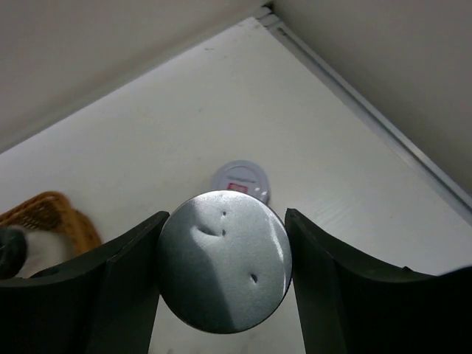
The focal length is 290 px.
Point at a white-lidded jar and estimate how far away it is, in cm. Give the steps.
Position in the image: (241, 181)
Edges: (216, 171), (268, 185)
Size in the image = sqrt((268 - 216)^2 + (185 - 171)^2) = 54 px
Physical size ≈ 5.7 cm
Depth = focal length * physical size / size in the image = 290 * 5.7 / 54 = 30.6 cm
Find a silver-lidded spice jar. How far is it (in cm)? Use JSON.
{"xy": [221, 280], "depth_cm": 11.0}
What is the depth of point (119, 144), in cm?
46.9
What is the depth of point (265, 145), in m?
0.427
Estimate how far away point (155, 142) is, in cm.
46.0
